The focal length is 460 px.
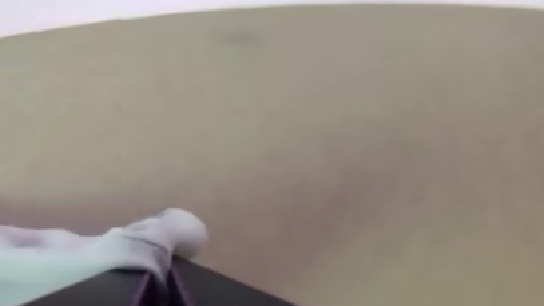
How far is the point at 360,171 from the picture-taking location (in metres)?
0.268

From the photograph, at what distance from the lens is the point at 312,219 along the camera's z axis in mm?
250

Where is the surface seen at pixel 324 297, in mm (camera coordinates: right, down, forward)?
(29, 72, 225)

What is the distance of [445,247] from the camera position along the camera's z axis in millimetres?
239

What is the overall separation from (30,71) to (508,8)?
41.7 centimetres

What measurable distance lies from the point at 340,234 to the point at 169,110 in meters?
0.137

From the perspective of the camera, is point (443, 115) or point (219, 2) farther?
point (219, 2)

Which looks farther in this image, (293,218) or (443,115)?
(443,115)

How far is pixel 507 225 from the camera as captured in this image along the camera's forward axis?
9.68 inches

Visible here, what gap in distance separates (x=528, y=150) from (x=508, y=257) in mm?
81

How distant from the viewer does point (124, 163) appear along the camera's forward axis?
0.271m

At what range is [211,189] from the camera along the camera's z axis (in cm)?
26.1

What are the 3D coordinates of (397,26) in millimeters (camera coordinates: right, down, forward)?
(103, -98, 345)

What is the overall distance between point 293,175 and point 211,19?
157 mm

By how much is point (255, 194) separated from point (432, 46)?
0.605 feet

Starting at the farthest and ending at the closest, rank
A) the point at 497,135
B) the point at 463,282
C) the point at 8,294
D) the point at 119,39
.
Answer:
the point at 119,39 > the point at 497,135 > the point at 463,282 > the point at 8,294

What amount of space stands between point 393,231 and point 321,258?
0.044 m

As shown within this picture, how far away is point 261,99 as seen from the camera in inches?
11.83

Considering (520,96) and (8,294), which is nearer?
(8,294)

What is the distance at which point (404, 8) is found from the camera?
14.12 inches

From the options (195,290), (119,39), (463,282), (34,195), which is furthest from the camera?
(119,39)

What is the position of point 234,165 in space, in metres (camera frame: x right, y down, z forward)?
(-0.022, 0.007, 0.271)

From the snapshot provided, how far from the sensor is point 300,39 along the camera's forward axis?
1.098 ft
